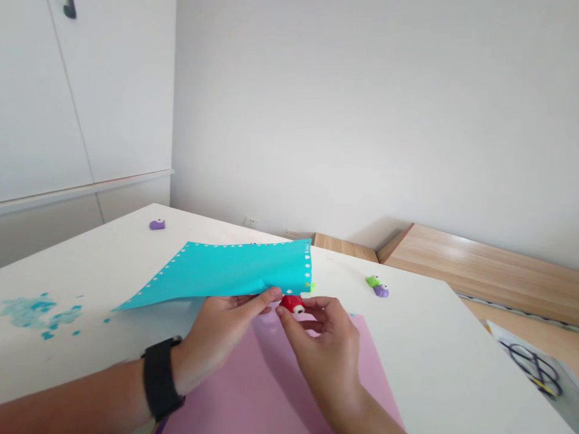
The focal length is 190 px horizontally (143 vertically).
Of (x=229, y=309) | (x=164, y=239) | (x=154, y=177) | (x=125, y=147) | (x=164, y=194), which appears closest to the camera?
(x=229, y=309)

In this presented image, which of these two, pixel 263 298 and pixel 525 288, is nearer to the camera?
pixel 263 298

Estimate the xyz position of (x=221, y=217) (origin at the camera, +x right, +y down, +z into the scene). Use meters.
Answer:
(-0.430, 0.003, 1.193)

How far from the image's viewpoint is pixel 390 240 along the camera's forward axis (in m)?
1.141

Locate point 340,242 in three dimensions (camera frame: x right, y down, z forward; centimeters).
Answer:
(31.5, 21.0, 116.4)

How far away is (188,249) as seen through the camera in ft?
1.447

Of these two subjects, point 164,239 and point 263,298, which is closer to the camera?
point 263,298

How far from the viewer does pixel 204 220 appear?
0.558 metres

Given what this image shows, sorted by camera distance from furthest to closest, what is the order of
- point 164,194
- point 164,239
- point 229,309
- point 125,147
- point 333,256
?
1. point 125,147
2. point 164,194
3. point 333,256
4. point 164,239
5. point 229,309

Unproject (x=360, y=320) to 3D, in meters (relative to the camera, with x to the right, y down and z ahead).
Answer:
(0.151, 0.290, 0.403)

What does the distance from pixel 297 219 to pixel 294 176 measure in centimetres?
35.3

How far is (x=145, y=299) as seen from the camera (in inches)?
11.50

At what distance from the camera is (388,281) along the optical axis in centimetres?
53.9

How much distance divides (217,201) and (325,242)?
2.398 ft

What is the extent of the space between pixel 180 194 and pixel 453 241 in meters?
1.527

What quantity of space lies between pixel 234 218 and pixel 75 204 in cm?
69.4

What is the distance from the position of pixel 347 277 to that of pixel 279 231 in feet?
2.619

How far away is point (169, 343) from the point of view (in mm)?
214

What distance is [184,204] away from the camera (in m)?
1.112

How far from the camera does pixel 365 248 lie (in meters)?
1.201

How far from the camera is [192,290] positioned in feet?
0.930

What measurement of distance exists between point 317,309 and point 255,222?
1.004m

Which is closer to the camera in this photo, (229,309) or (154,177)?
(229,309)
